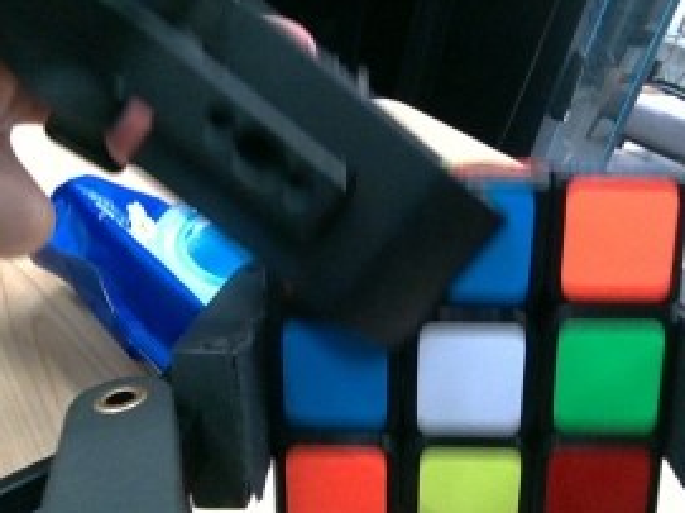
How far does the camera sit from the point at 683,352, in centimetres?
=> It's 7.2cm away.
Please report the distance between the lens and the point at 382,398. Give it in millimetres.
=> 77mm, roughly.
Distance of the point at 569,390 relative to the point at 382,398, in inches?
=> 1.1in or so.
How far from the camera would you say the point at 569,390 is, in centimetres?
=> 7.5cm from the camera.
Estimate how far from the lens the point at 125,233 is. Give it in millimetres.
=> It's 216mm away.
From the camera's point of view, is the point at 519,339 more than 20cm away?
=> No.
